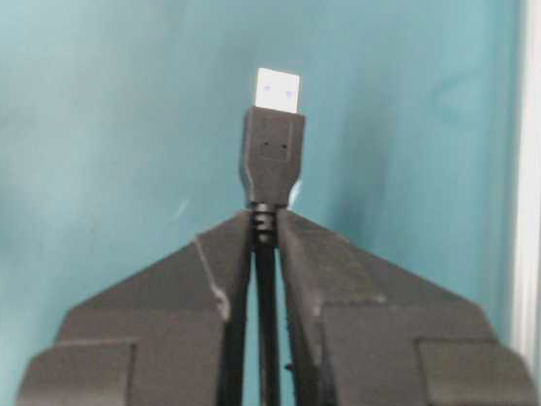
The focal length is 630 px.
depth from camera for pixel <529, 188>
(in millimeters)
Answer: 210 mm
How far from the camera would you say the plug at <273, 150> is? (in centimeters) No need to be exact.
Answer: 15 cm
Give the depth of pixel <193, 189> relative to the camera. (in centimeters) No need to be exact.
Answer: 22 cm
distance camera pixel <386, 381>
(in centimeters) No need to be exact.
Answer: 8 cm
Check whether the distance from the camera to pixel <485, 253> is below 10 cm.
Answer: no
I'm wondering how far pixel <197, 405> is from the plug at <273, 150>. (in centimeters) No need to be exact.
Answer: 8 cm
